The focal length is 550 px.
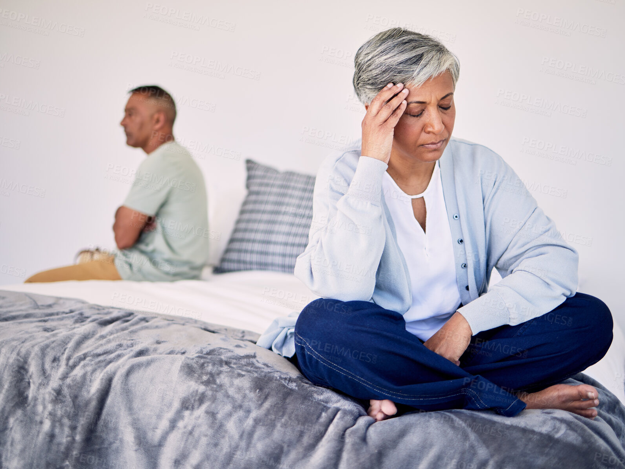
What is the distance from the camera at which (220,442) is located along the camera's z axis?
3.56 feet

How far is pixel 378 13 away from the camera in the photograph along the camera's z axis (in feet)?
9.53

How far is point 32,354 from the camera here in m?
1.30

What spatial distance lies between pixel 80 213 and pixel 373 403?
2.95 meters

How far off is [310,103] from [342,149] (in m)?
1.67

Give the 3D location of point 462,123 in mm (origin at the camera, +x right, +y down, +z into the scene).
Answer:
(766, -564, 2773)

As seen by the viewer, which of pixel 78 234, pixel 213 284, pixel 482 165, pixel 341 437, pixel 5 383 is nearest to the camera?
pixel 341 437

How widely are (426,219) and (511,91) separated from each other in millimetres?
1517

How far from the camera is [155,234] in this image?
2521mm

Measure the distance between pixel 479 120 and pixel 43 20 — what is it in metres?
2.81

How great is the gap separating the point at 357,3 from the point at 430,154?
6.23ft

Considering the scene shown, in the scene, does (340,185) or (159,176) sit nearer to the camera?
(340,185)

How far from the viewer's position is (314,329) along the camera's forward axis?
1198mm

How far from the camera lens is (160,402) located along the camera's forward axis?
1.16 meters

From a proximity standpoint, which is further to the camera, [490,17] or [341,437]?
[490,17]

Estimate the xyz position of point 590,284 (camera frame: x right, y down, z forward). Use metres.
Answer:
(1.31, 0.23, 2.55)

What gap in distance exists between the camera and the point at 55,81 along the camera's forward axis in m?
3.53

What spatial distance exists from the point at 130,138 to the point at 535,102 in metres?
1.99

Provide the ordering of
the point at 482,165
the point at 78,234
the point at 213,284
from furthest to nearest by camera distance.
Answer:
the point at 78,234 → the point at 213,284 → the point at 482,165

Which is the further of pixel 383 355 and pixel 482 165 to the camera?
pixel 482 165

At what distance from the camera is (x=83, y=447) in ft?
3.84

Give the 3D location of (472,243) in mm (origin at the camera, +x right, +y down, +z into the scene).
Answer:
(423, 24, 1443)

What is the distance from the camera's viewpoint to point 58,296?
198 centimetres
